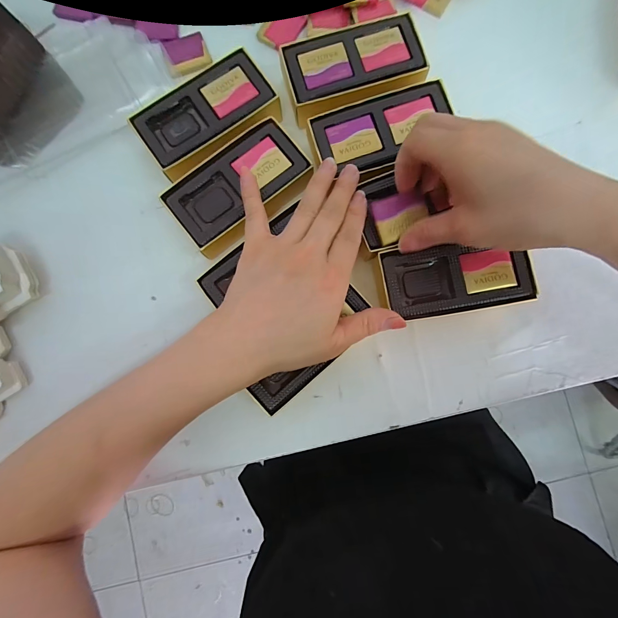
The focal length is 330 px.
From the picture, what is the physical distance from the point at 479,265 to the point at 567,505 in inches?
42.99

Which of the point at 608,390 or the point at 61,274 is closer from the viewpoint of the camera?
the point at 61,274

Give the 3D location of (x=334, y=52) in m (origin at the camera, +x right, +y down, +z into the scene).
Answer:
(0.021, -0.212, 0.272)

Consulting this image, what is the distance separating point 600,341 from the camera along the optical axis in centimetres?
27.4

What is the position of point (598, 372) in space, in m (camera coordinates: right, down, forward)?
(0.246, 0.054, 0.272)

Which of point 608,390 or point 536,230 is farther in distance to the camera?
point 608,390

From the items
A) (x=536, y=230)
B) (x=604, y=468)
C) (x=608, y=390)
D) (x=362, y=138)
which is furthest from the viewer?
(x=604, y=468)

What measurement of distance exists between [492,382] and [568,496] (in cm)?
101.3

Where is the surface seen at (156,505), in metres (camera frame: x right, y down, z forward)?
(-0.447, 0.577, 0.952)

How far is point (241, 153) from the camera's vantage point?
0.870 ft

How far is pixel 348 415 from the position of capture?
0.898 ft

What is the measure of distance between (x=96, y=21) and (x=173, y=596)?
124.7 centimetres

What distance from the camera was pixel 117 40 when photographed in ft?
0.99

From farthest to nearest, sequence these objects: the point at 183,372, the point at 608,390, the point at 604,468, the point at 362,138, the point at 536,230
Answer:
1. the point at 604,468
2. the point at 608,390
3. the point at 362,138
4. the point at 183,372
5. the point at 536,230

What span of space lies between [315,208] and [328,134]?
2.85 inches

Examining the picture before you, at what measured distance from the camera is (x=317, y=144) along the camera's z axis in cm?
26.6

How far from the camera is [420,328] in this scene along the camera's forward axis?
27.7 centimetres

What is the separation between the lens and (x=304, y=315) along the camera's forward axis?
213mm

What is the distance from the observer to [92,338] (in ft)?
0.91

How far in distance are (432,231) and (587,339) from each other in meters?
0.18

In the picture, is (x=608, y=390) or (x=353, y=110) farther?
(x=608, y=390)

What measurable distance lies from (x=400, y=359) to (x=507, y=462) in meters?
0.28

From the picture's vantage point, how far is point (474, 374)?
27.5 cm
